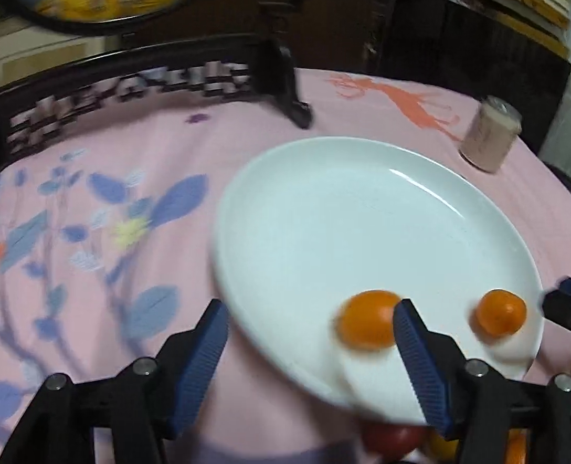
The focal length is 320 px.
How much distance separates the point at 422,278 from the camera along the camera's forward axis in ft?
0.752

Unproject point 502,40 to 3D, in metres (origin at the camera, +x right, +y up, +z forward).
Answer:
(0.788, 0.707, 0.830)

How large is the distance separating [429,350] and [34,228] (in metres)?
0.288

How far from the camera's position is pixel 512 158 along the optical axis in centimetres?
40.6

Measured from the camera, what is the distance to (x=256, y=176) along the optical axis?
0.802ft

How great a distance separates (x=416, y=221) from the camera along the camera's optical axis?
27.1cm

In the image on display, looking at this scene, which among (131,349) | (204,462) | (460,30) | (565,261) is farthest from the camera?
(460,30)

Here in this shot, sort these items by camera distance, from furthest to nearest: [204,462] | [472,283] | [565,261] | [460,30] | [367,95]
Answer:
[460,30], [367,95], [565,261], [472,283], [204,462]

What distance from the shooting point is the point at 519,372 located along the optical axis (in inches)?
5.78

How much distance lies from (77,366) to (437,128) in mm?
502

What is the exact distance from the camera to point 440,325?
7.91 inches

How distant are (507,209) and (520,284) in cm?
14.2

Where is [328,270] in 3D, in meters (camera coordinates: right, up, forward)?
(0.030, -0.027, 0.225)

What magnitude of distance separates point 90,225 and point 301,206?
0.173 meters

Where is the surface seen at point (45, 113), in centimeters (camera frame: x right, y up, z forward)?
(-25.5, 12.0, 25.2)

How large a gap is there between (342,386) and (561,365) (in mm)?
209

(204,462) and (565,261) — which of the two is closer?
(204,462)

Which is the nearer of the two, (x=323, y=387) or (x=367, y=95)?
(x=323, y=387)

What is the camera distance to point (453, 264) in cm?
24.2

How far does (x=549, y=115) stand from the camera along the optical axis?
1.050 m

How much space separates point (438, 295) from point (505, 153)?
258 millimetres

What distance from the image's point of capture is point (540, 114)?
1051mm

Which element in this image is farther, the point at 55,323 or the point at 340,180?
the point at 340,180
